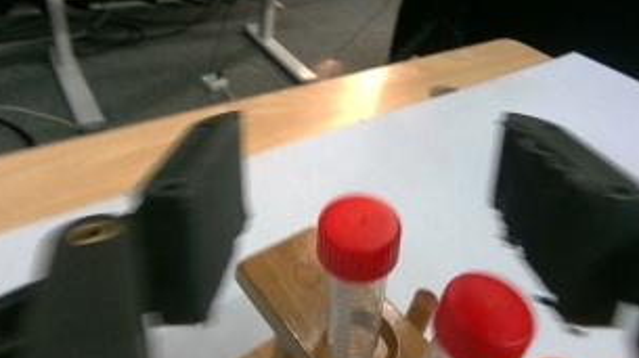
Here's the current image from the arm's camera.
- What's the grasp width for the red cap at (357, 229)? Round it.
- 2 centimetres.
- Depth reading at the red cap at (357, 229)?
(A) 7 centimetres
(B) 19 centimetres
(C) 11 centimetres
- C
